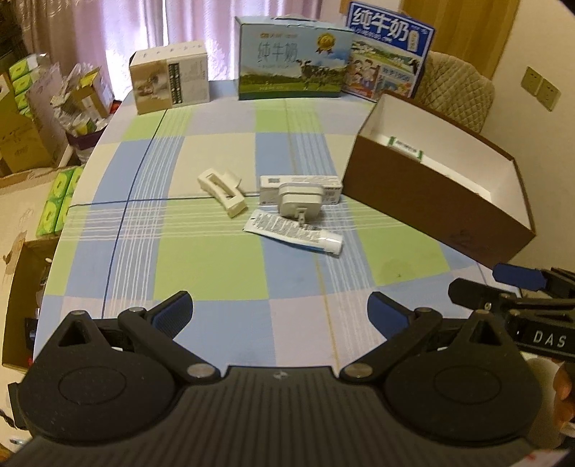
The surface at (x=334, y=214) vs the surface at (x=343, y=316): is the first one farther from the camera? Yes.
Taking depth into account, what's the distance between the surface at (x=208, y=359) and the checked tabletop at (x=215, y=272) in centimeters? ~11.4 centimeters.
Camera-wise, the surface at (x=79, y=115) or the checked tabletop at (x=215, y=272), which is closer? The checked tabletop at (x=215, y=272).
